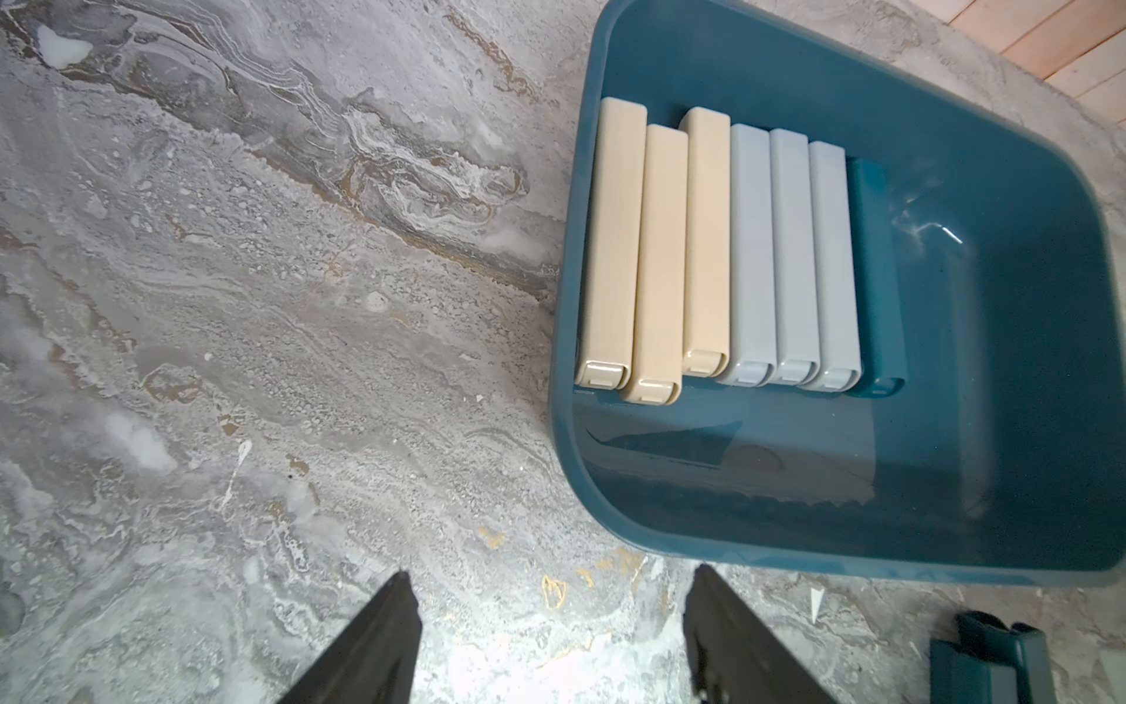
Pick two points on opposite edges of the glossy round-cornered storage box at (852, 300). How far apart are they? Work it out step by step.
Actual size ≈ 23.8 cm
Edges: (828, 573), (874, 60)
Apparent size = sqrt((874 - 828)^2 + (573 - 60)^2) = 515 px
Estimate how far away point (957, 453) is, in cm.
27.5
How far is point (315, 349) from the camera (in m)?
0.193
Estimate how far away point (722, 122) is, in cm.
22.3
